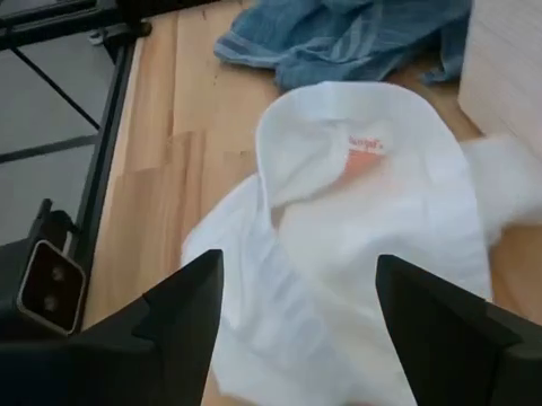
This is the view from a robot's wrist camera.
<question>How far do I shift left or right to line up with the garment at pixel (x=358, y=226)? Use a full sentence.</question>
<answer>Measured sideways from the fingers, the position of the garment at pixel (x=358, y=226) is 33 millimetres right.</answer>
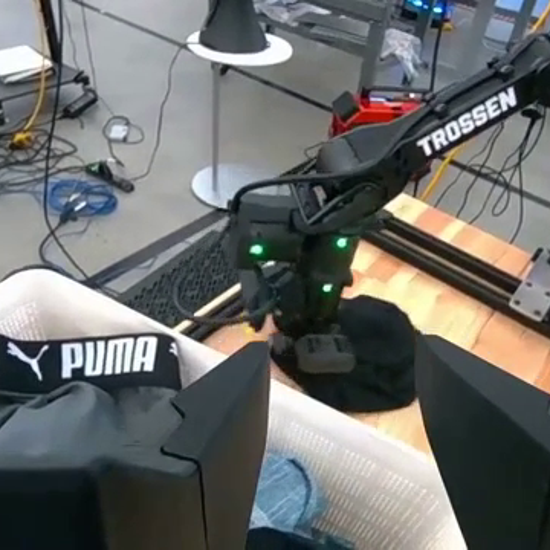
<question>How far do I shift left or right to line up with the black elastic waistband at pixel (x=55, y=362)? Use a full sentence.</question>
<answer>Measured sideways from the fingers, the position of the black elastic waistband at pixel (x=55, y=362) is 185 millimetres left.</answer>
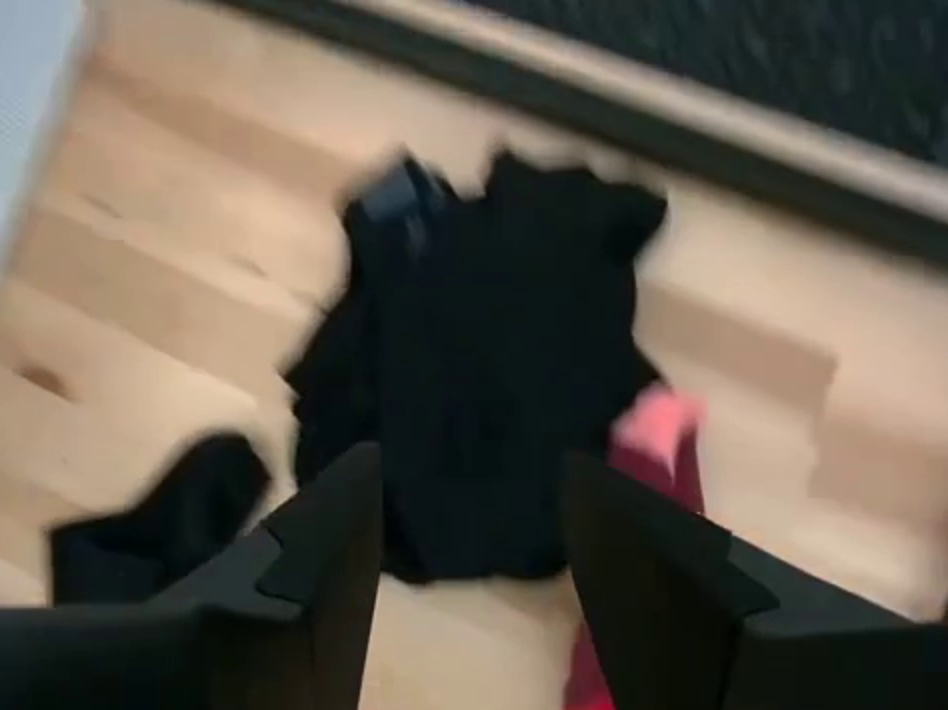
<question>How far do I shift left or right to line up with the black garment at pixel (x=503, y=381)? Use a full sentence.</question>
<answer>Measured sideways from the fingers, the position of the black garment at pixel (x=503, y=381) is 26 millimetres right.</answer>
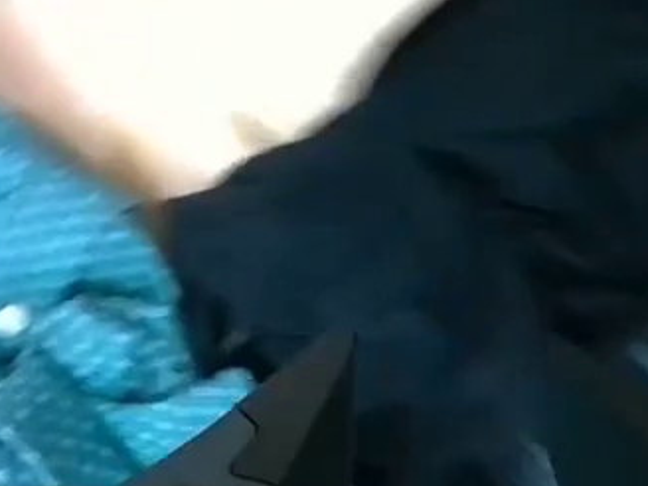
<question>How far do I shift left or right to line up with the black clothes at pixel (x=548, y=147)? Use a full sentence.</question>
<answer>Measured sideways from the fingers, the position of the black clothes at pixel (x=548, y=147) is 36 millimetres right.</answer>
